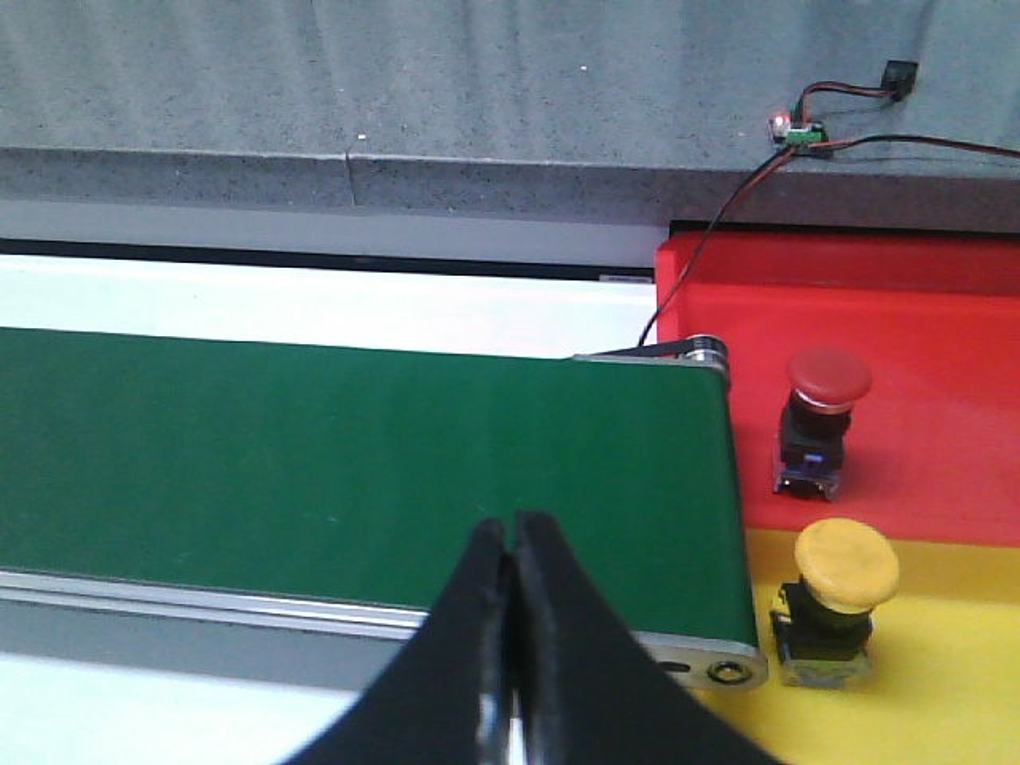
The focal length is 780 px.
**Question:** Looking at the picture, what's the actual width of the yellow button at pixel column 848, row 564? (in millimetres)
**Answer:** 37 millimetres.

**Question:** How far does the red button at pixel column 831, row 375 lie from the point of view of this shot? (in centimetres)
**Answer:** 37.5 centimetres.

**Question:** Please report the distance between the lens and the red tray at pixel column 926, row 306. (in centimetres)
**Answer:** 53.3 centimetres.

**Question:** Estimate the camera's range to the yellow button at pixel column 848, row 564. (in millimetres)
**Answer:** 296 millimetres.

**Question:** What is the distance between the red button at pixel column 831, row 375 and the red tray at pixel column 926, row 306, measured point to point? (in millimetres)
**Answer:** 208 millimetres.

